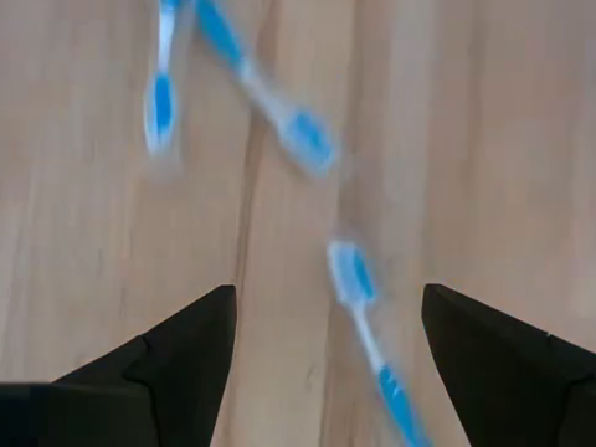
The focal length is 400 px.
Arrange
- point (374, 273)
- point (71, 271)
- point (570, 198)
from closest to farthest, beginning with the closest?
point (71, 271), point (374, 273), point (570, 198)

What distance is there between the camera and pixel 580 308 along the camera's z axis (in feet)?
0.73

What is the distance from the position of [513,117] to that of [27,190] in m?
0.24

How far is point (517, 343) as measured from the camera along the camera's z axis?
0.07 meters

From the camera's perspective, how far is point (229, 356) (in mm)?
97

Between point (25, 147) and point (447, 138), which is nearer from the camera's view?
point (25, 147)

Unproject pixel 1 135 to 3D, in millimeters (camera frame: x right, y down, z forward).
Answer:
(-127, -38, 168)

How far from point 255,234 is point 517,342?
0.13 m

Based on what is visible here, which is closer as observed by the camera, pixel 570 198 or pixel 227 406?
pixel 227 406

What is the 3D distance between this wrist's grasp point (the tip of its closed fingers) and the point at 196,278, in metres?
0.09

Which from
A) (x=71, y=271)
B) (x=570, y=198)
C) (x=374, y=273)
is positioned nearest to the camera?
(x=71, y=271)

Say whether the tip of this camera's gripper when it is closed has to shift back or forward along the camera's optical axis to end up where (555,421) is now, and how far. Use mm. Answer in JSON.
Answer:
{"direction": "back", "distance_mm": 49}

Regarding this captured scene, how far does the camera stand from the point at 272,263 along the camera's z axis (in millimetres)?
187

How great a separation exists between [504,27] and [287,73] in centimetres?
13.1

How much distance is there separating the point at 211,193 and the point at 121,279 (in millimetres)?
55

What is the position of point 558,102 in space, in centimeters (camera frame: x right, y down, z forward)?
(14.9, -6.9, 23.1)

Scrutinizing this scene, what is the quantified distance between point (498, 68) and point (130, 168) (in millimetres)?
201

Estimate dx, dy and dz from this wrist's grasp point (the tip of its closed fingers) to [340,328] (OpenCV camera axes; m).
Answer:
(0.012, 0.030, 0.082)

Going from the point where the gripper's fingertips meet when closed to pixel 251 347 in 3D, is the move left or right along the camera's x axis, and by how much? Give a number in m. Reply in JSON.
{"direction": "left", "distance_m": 0.029}

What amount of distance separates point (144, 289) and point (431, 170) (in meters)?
0.15

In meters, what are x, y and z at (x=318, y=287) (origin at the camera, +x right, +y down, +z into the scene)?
(0.010, 0.030, 0.191)

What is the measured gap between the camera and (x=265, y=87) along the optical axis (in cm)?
19.4

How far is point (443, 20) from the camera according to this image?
0.724ft

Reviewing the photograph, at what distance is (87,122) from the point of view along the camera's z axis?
0.578 feet

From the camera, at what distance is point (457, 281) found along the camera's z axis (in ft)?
0.68

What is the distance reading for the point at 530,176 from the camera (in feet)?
0.73
